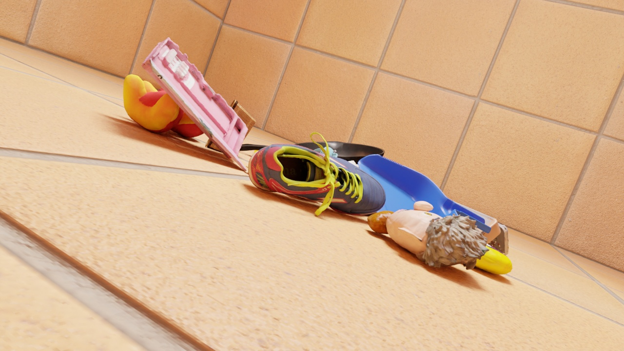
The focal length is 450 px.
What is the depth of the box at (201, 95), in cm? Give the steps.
Opposite edges: (145, 57), (246, 168)
Actual size ≈ 26.3 cm
Size in the image = sqrt((246 - 145)^2 + (168 - 57)^2) = 150 px
Distance from the camera = focal length * actual size / size in the image = 450 * 26.3 / 150 = 78.9 cm
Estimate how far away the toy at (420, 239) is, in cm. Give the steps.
Opposite edges: (372, 214), (484, 253)
Actual size ≈ 16.0 cm
Size in the image = sqrt((484 - 372)^2 + (253 - 214)^2) = 119 px
Distance from the camera = focal length * actual size / size in the image = 450 * 16.0 / 119 = 60.5 cm
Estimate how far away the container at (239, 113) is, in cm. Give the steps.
Opposite edges: (237, 101), (207, 147)
Actual size ≈ 11.8 cm
Size in the image = sqrt((237 - 207)^2 + (147 - 101)^2) = 55 px
Distance from the camera = focal length * actual size / size in the image = 450 * 11.8 / 55 = 96.5 cm
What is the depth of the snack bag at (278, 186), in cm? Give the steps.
Opposite edges: (247, 165), (312, 193)
Actual size ≈ 11.9 cm
Size in the image = sqrt((312 - 247)^2 + (193 - 165)^2) = 71 px
Distance from the camera = focal length * actual size / size in the image = 450 * 11.9 / 71 = 75.4 cm
